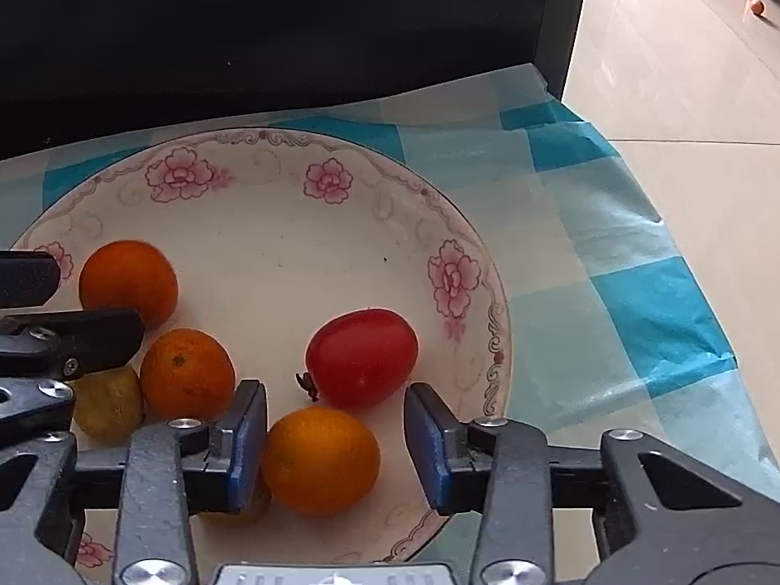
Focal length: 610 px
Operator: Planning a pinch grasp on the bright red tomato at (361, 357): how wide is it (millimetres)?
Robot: 36 millimetres
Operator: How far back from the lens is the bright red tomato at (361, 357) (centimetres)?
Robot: 17.7 centimetres
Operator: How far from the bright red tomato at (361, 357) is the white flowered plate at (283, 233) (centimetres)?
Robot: 7.2 centimetres
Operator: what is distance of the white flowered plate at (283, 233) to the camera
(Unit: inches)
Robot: 9.2 inches
